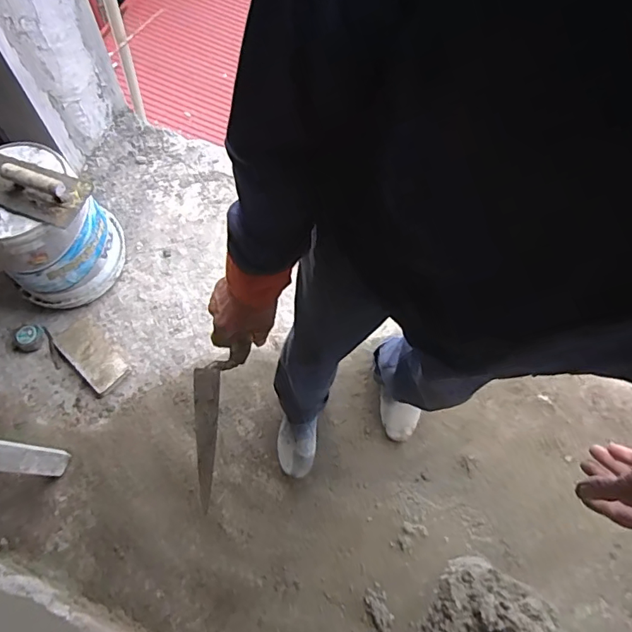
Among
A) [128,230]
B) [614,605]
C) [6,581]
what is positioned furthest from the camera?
[128,230]

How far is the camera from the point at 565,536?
1210 millimetres

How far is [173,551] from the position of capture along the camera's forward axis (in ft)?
3.67

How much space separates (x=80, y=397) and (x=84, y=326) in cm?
18.5

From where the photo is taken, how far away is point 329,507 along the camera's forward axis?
46.55 inches

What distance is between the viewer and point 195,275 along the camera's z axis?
1341 millimetres

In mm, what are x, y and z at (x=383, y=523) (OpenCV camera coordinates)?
(146, 463, 1188)

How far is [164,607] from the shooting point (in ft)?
3.50

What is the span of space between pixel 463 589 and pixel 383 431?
1.134 ft

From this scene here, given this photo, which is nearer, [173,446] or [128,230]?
[173,446]

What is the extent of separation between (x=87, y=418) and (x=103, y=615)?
1.344ft

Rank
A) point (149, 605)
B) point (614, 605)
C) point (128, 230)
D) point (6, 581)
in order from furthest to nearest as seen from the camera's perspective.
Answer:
point (128, 230) → point (614, 605) → point (149, 605) → point (6, 581)

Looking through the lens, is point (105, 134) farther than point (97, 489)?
Yes

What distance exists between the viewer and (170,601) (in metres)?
1.07

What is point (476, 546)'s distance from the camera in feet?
3.87

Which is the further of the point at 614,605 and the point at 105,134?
the point at 105,134

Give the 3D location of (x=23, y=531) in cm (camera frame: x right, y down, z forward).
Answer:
(-67.5, 48.8, 112.2)

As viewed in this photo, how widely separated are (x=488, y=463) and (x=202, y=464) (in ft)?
2.85

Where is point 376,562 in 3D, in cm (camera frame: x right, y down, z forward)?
(12.6, 53.5, 116.2)

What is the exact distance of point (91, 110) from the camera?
1.34m

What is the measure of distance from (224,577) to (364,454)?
0.41m

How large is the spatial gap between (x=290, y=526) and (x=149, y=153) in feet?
3.76

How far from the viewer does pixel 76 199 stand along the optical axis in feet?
3.21
